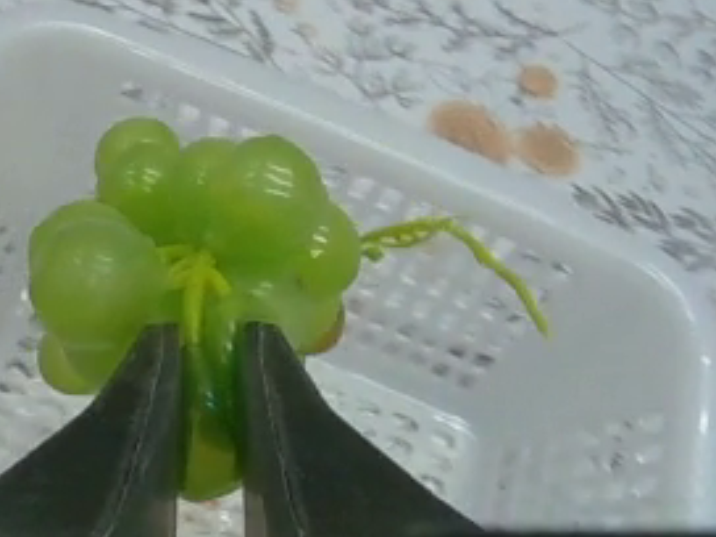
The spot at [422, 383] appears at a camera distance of 41.8 centimeters.
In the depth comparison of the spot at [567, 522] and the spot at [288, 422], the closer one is the spot at [288, 422].
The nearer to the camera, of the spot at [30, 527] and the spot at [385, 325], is the spot at [30, 527].
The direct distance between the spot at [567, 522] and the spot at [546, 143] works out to 20.5 centimeters.
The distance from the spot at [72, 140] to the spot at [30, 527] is 29.9 centimeters.
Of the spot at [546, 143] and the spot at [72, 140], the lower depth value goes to the spot at [72, 140].
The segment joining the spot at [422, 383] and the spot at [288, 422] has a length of 31.7 centimeters.
